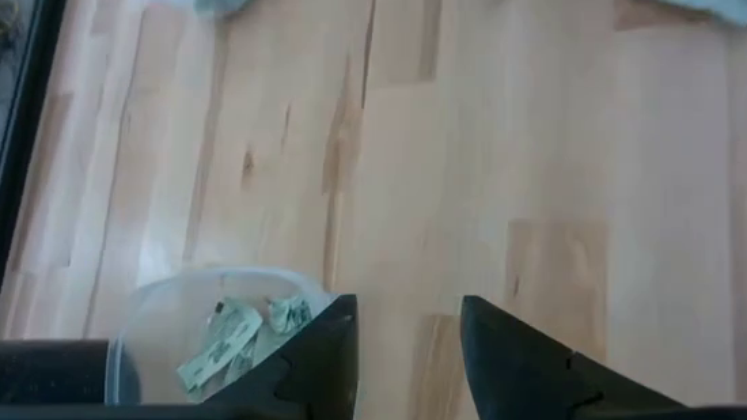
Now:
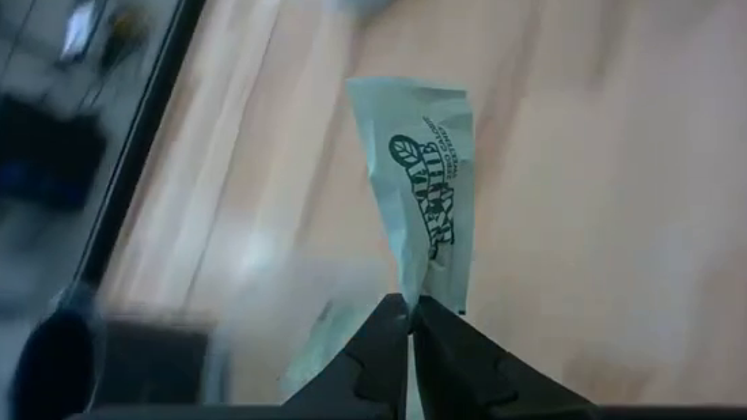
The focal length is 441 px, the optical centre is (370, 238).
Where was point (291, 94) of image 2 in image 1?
[164, 101]
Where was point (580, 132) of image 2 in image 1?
[421, 118]
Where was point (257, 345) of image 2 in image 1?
[162, 353]
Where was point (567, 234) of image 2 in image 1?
[418, 212]
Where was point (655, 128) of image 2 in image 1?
[479, 110]
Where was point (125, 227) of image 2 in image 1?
[13, 255]
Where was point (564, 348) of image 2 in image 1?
[423, 313]
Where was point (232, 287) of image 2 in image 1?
[132, 301]
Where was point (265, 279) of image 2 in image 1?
[162, 288]
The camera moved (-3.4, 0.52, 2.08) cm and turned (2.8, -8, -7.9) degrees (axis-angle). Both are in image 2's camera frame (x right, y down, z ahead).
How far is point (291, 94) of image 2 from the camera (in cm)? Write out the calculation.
Match in image 1: (164, 101)
Lens distortion: small
Corrected for the turn = (164, 101) rotated by (-2.8, 8, 7.9) degrees = (255, 109)
Shift in x = 255 - 291 = -36 px
Pixels from centre = 255 - 370 = -115 px
Depth = (focal length * move right - pixels from centre * move ahead) / shift = (441 * (-3.4) - (-115) * 2.08) / (-36) = (-1499.4 - (-239.2)) / (-36) = -1260.2 / (-36) = 35.0 cm
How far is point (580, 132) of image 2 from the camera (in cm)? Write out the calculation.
Match in image 1: (421, 118)
Lens distortion: small
Corrected for the turn = (421, 118) rotated by (-2.8, 8, 7.9) degrees = (499, 150)
Shift in x = 499 - 580 = -81 px
Pixels from centre = 499 - 370 = 129 px
Depth = (focal length * move right - pixels from centre * move ahead) / shift = (441 * (-3.4) - 129 * 2.08) / (-81) = (-1499.4 - 268.32) / (-81) = -1767.72 / (-81) = 21.8 cm
